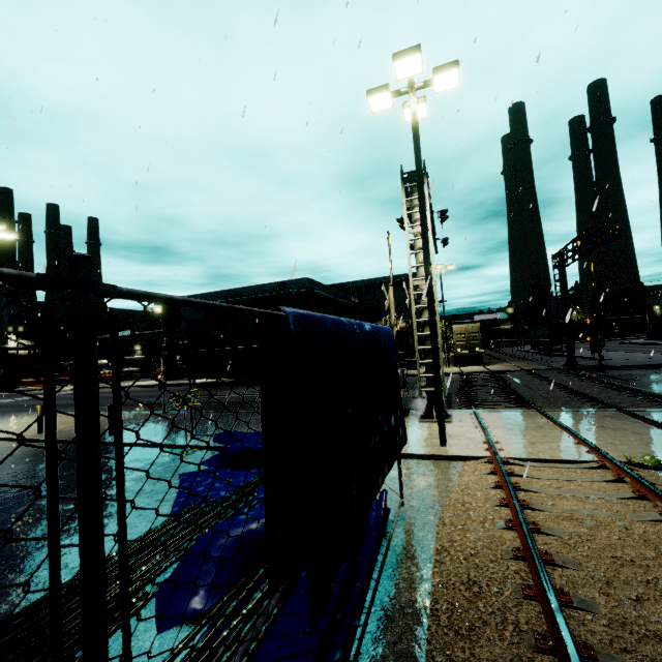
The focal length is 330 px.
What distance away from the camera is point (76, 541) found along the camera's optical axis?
5543 mm

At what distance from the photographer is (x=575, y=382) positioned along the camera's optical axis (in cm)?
1878

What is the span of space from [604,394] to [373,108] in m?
15.1

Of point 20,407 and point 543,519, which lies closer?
point 543,519

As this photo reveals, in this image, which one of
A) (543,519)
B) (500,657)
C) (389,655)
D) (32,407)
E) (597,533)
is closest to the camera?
(500,657)

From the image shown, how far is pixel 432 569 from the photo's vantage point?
13.8 feet

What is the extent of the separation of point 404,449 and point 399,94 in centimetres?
975

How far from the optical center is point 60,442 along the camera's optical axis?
41.8 ft

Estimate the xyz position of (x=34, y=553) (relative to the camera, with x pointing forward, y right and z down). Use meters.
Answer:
(5.26, -4.71, 3.54)

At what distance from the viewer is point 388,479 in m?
7.15

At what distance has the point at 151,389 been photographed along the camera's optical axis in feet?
116

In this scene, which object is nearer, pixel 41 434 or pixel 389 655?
pixel 389 655

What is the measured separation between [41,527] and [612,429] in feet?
43.9

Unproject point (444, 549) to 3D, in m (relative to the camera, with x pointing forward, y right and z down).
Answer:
(4.56, 1.56, 3.01)

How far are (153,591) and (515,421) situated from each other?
10.4 m

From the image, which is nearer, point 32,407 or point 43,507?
point 43,507

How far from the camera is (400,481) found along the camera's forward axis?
574cm

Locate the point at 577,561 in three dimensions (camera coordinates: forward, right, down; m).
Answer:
(4.00, 2.98, 2.78)

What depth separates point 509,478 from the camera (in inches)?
235

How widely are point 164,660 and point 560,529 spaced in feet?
16.6

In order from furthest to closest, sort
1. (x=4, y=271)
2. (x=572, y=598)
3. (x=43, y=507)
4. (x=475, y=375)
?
1. (x=475, y=375)
2. (x=43, y=507)
3. (x=572, y=598)
4. (x=4, y=271)

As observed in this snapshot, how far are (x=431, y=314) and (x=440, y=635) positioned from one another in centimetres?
673

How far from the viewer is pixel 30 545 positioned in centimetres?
552
